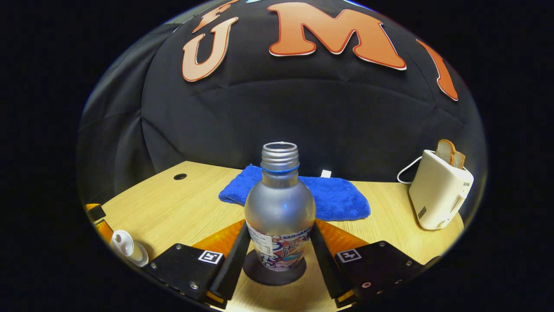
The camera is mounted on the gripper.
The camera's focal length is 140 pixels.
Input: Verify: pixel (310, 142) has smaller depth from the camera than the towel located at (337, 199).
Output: No.
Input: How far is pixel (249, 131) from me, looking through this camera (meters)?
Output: Close to 0.39 meters.
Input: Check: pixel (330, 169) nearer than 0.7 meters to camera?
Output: Yes.
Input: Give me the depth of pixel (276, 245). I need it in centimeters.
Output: It's 9 centimeters away.
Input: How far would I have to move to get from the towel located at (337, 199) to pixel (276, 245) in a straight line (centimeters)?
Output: Roughly 22 centimeters in a straight line.
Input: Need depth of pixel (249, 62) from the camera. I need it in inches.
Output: It's about 11 inches away.
